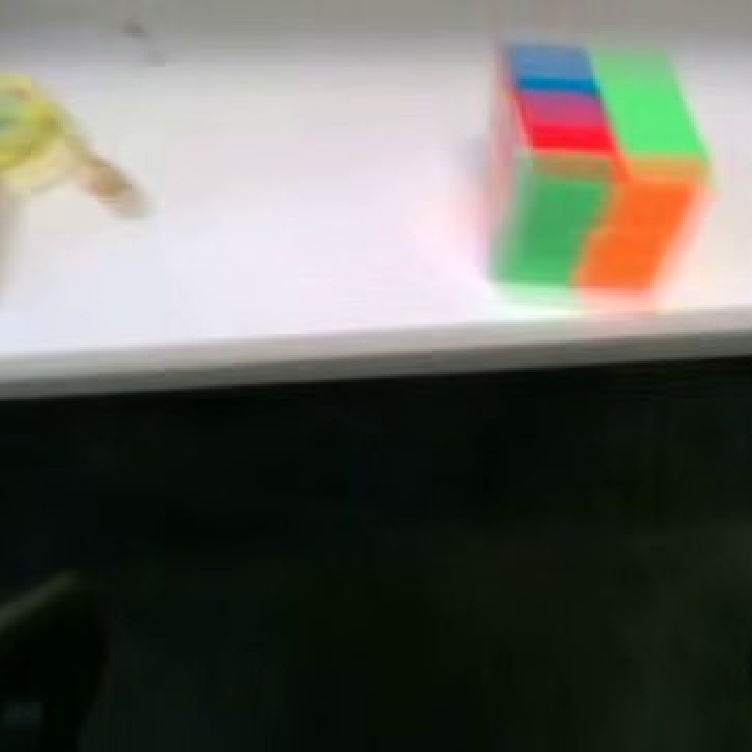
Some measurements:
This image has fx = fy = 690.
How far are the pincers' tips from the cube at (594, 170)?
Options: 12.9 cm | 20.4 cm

12.9 cm

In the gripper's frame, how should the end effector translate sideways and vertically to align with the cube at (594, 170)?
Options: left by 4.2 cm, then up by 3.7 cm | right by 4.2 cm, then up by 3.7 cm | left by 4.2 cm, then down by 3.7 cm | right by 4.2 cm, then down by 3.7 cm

right by 4.2 cm, then up by 3.7 cm

